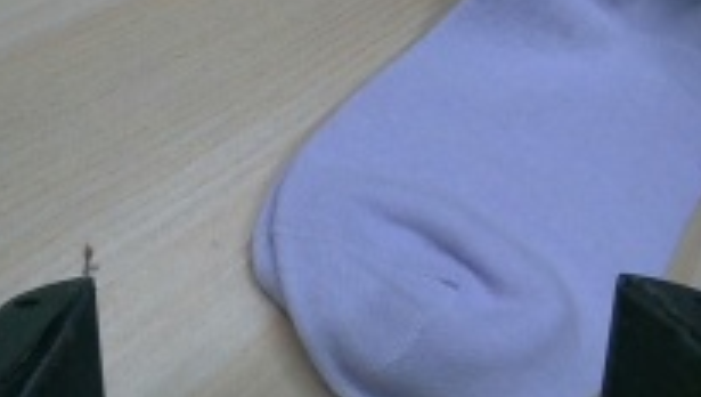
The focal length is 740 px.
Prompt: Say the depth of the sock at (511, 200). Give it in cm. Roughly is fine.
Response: roughly 18 centimetres

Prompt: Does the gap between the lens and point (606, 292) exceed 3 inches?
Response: yes

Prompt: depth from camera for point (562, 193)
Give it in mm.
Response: roughly 189 millimetres

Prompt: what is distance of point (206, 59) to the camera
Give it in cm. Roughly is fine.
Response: roughly 17 centimetres

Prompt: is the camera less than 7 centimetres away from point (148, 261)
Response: no

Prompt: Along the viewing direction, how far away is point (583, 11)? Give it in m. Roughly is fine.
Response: roughly 0.22 metres

